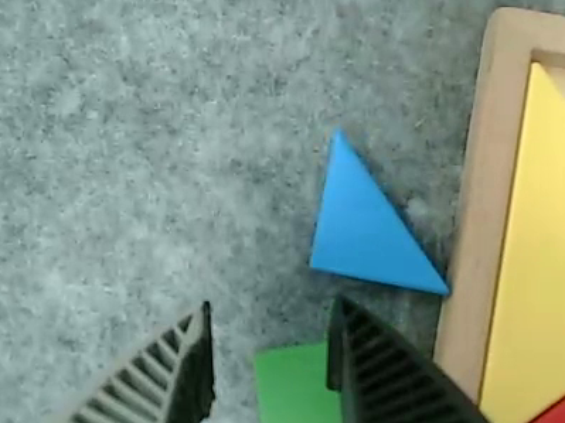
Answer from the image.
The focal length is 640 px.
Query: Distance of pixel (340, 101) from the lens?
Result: 16.9 cm
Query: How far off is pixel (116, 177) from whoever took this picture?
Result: 16.6 cm
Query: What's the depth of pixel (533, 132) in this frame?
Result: 15.7 cm
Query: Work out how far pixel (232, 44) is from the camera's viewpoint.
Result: 17.1 cm
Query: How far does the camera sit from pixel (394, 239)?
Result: 15.4 cm
